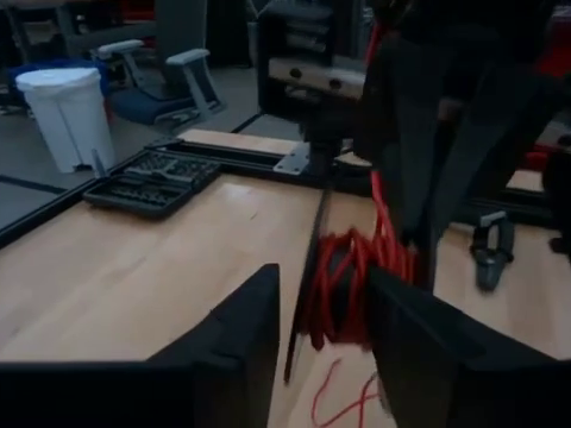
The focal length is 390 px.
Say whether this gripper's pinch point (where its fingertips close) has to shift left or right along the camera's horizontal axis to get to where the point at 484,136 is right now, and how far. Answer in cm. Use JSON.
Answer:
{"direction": "right", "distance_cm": 6.2}

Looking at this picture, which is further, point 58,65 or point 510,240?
point 58,65

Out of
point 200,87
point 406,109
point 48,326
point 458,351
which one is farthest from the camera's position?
point 200,87

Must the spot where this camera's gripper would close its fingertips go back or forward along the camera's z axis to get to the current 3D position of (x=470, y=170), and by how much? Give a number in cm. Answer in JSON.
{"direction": "forward", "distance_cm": 2.3}

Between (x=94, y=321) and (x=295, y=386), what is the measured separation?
0.234 m

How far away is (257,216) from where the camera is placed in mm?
591

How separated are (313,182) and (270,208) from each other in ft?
0.312

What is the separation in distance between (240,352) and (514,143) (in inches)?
5.63

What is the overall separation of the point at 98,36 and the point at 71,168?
1169 mm

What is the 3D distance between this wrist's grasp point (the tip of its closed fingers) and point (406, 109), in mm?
78

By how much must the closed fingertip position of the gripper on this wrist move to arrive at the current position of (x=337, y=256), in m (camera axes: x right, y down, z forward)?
(0.004, -0.008, 0.004)

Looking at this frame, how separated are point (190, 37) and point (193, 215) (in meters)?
1.728

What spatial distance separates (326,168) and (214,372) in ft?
2.044

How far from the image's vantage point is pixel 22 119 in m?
3.532

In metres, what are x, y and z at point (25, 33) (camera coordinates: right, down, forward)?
(-2.105, -1.461, 3.115)

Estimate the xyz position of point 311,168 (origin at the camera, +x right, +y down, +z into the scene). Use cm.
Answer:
(4.4, -7.9, 66.3)

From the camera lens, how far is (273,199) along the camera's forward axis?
63.6 cm

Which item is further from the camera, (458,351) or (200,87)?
(200,87)

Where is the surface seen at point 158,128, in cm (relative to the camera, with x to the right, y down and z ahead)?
(-66.9, -45.0, 204.0)

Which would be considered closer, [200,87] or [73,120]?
[200,87]

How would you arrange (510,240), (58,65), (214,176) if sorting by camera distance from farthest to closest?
1. (58,65)
2. (214,176)
3. (510,240)

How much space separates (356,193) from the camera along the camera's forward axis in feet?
2.063

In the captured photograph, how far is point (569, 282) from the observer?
0.446 meters

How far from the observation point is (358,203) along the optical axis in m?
0.609

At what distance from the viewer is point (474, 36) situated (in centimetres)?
15.6

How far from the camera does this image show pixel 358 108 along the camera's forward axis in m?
0.169

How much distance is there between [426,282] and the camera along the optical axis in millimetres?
120
